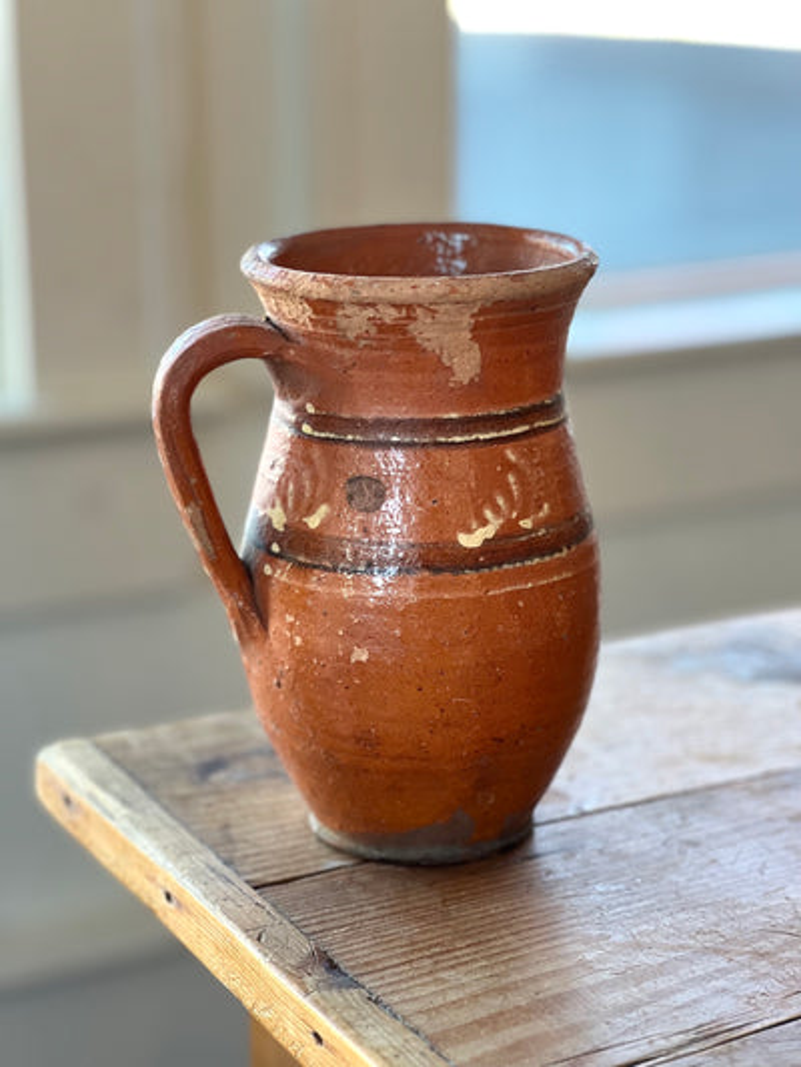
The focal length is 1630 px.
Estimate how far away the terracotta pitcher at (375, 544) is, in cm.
70.3
